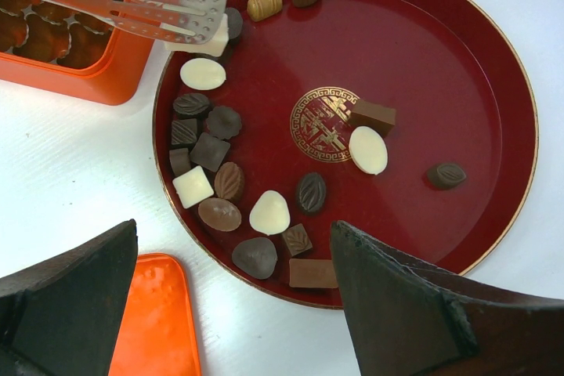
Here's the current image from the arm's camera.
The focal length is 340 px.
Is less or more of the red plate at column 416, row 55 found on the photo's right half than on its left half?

more

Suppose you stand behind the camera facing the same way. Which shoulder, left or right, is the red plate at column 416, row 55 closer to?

right

